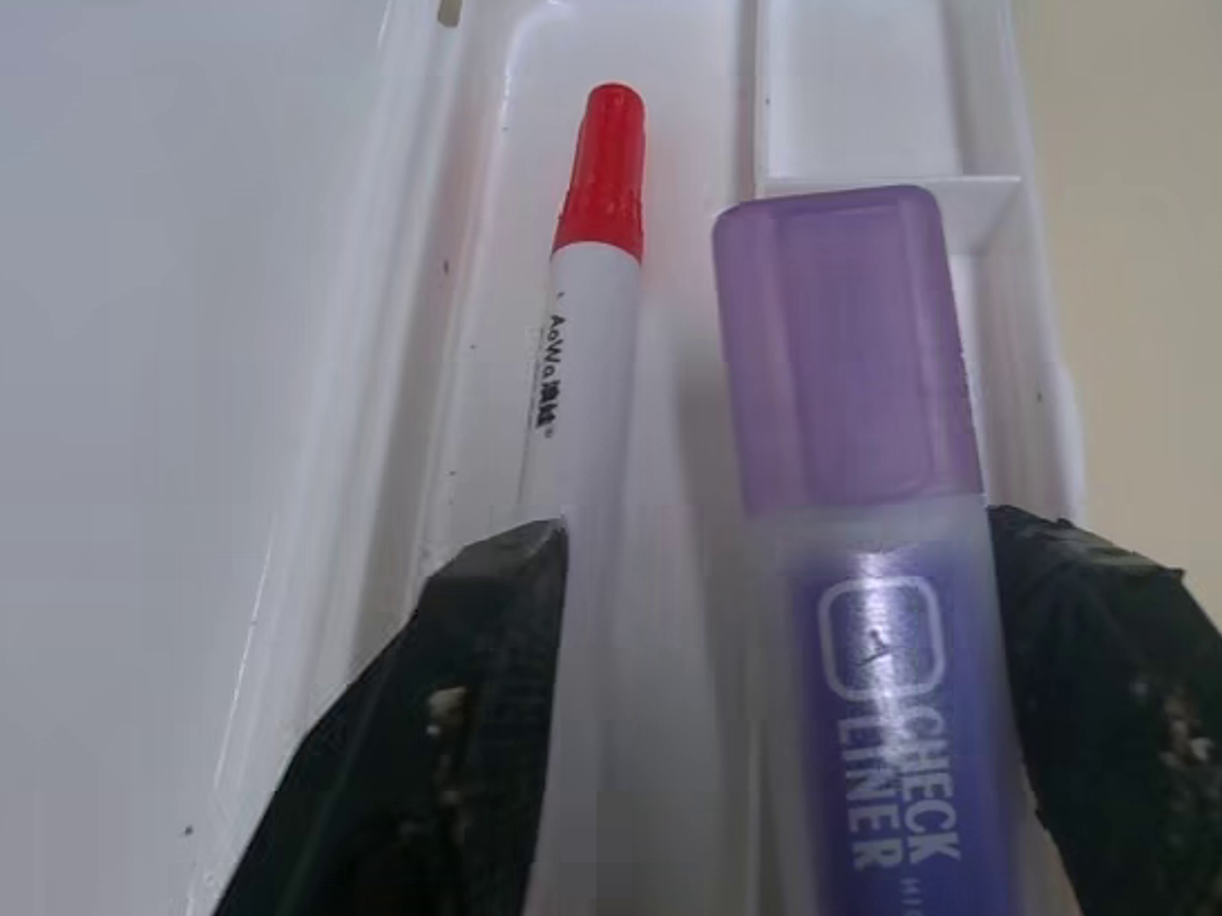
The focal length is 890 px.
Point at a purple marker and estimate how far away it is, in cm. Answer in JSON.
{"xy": [894, 765], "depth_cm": 8.0}
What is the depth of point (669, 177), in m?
0.15
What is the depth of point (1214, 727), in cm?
6.3
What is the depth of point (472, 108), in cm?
15.3
